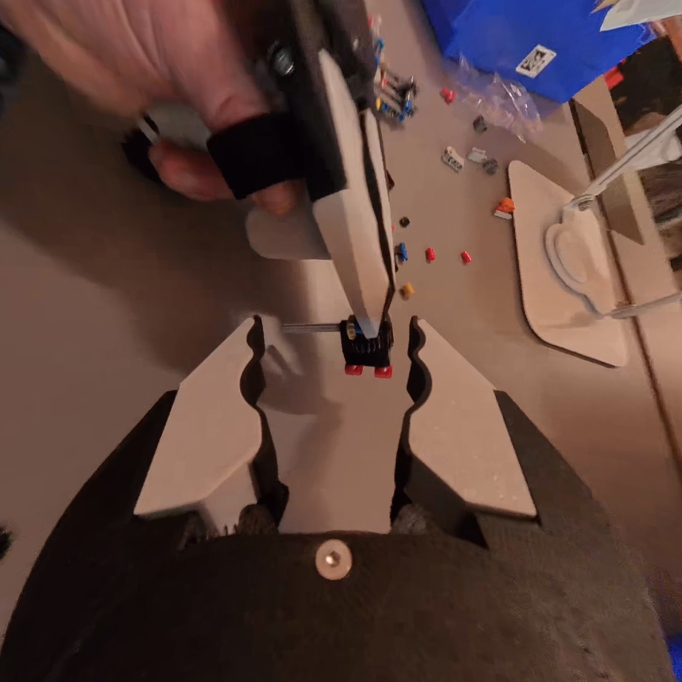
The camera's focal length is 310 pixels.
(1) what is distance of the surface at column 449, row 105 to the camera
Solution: 13.3 in.
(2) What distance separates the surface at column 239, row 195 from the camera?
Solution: 4.8 in.
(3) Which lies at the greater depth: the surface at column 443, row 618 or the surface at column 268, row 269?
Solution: The surface at column 268, row 269.
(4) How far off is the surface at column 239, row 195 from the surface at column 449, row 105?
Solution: 13.1 in.
